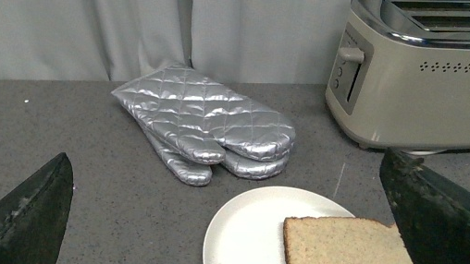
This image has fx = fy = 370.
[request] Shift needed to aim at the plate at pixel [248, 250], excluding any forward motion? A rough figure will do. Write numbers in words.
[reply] Right by two inches, then down by eleven inches.
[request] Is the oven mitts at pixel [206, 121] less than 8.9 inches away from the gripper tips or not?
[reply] No.
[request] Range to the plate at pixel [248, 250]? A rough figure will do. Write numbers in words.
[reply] Sixteen inches.
